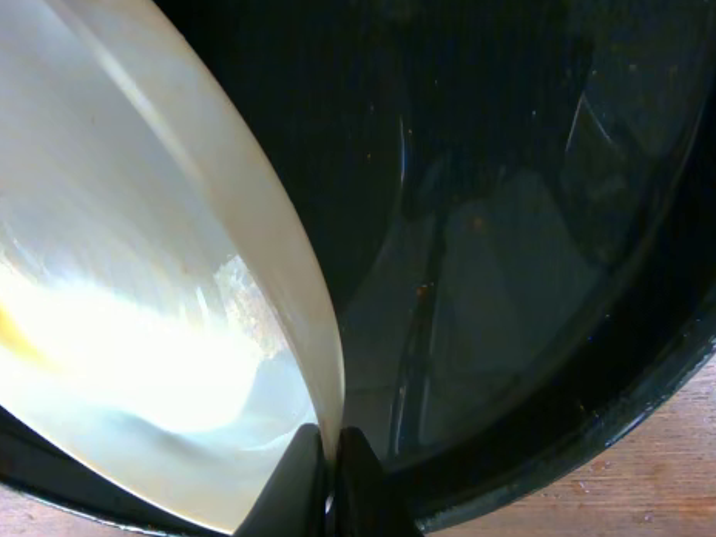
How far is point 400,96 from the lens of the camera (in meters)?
0.116

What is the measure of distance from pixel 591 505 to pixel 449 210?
5.08 inches

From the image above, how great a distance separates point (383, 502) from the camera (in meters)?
0.065

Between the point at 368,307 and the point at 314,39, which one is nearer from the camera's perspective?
the point at 314,39

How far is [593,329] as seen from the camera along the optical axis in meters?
0.136

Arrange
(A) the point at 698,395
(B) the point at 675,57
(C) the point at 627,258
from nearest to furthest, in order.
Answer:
(B) the point at 675,57 < (C) the point at 627,258 < (A) the point at 698,395

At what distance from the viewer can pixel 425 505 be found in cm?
17.3

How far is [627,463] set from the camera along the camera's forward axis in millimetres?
169

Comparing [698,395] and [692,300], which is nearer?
[692,300]

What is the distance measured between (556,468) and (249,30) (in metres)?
0.142

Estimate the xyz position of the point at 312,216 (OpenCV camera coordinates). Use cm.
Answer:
(-1.3, -1.4, 13.8)

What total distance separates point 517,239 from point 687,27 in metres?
0.055

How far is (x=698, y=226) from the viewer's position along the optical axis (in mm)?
111

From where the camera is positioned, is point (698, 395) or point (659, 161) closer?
point (659, 161)

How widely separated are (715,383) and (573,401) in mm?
41

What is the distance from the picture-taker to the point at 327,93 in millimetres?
119

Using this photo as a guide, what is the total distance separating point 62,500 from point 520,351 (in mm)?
210

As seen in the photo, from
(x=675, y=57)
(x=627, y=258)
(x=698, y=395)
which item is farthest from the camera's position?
(x=698, y=395)

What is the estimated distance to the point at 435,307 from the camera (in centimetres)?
14.6

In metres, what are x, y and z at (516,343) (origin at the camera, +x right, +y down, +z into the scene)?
(0.045, 0.021, 0.147)

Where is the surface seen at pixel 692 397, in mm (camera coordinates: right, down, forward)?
(96, 37, 149)

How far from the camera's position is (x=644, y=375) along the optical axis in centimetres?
12.4
